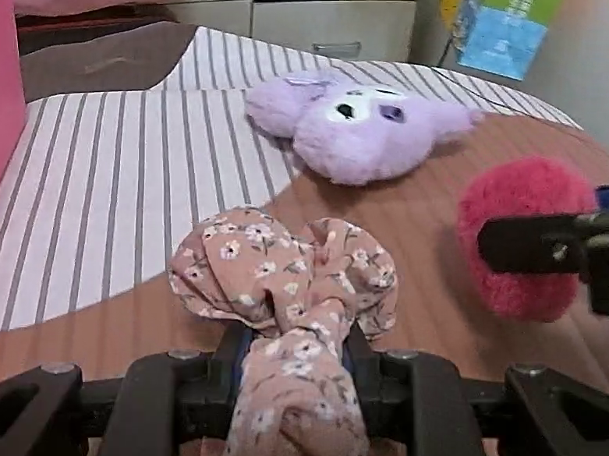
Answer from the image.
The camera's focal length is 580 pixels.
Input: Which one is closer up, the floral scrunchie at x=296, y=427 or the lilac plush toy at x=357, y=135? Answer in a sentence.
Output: The floral scrunchie is nearer the lens.
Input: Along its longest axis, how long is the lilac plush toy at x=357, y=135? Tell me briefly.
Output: Around 10.2 cm long.
